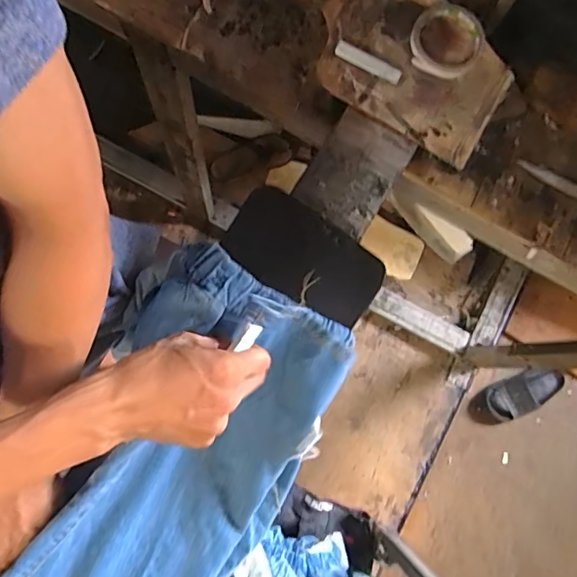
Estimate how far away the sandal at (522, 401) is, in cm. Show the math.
Edge pixels: (470, 415), (565, 376)
True size ≈ 28.2 cm
Size in the image = √((565 - 470)² + (415 - 376)²) = 103 px
Focal length ≈ 500 px
Distance = focal length · true size / size in the image = 500 · 28.2 / 103 = 136.9 cm
